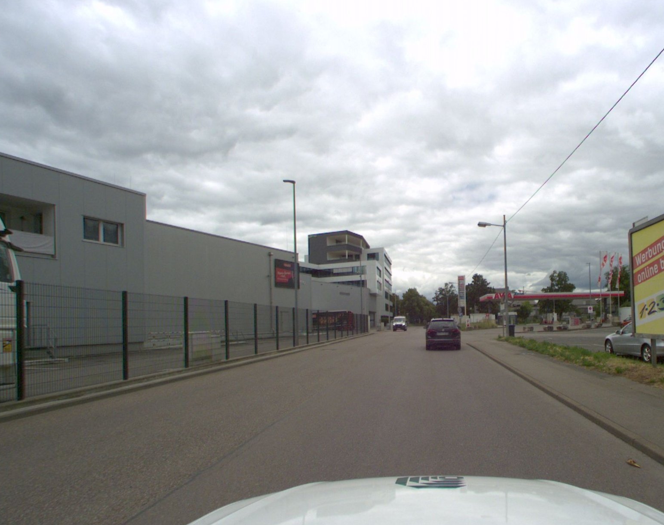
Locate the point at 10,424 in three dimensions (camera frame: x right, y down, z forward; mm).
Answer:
(-4811, 2523, 7421)

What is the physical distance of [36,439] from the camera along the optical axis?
253 inches

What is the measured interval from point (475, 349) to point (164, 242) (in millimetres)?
27168

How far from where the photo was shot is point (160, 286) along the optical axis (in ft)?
120

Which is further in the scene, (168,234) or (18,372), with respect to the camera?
(168,234)

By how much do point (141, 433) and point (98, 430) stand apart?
0.79 meters

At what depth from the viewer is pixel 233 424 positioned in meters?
6.59

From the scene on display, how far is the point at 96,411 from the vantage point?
8168mm

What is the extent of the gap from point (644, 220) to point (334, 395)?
8343 mm

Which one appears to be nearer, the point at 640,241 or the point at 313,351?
the point at 640,241

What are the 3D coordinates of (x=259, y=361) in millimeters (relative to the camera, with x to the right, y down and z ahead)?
(-2665, 3868, 16994)

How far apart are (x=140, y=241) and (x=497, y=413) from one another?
26.9 m

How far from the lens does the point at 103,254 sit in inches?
1068

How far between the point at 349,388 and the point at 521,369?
5.12 metres

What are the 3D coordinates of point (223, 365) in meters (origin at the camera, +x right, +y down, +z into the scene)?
(-3.55, 3.55, 15.16)

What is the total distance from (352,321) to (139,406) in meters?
31.7

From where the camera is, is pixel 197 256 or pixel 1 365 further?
pixel 197 256

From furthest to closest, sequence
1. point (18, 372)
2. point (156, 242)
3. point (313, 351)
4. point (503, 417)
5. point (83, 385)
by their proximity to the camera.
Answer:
point (156, 242) → point (313, 351) → point (83, 385) → point (18, 372) → point (503, 417)

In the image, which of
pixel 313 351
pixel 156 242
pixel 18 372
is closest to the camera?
pixel 18 372

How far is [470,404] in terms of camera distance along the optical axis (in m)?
6.93

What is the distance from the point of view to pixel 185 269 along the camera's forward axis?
127 feet

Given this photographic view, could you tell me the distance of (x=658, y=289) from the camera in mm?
8151

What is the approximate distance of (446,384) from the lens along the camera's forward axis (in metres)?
9.26
